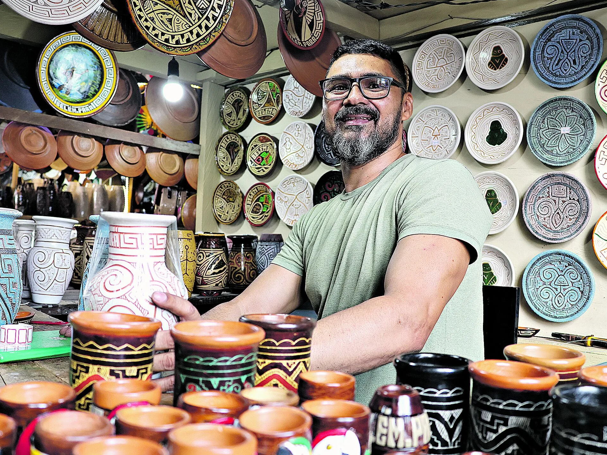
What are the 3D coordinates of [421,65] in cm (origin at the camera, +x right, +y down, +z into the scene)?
(87, -119, 389)

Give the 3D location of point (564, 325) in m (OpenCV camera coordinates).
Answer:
(1.59, 0.59, 3.21)

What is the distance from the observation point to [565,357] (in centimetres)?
84

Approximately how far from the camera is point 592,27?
10.4 feet

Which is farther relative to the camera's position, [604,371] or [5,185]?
[5,185]

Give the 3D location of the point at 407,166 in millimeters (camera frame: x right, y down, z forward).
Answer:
(363, -214, 1848)

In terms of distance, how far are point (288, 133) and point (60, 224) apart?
2.56 metres

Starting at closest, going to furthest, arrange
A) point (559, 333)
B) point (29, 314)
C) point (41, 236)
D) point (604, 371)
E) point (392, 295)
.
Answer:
point (604, 371) < point (392, 295) < point (29, 314) < point (41, 236) < point (559, 333)

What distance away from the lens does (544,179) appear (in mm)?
3296

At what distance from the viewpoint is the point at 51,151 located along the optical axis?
3.98 metres

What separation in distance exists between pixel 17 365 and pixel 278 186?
3.42 m

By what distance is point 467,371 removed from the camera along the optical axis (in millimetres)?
717

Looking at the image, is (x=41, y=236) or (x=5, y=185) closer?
(x=41, y=236)

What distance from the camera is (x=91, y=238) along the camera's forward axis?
2.77 metres

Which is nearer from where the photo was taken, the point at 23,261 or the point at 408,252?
the point at 408,252

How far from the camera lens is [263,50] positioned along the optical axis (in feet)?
9.94

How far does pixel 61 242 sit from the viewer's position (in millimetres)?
2420

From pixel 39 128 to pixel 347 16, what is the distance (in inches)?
97.0

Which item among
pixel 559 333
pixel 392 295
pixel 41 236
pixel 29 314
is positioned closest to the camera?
pixel 392 295

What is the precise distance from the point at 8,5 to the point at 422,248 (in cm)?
182

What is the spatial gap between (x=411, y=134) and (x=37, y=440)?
3.63 meters

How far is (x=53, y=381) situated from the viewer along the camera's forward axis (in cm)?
120

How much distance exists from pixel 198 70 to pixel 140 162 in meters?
1.24
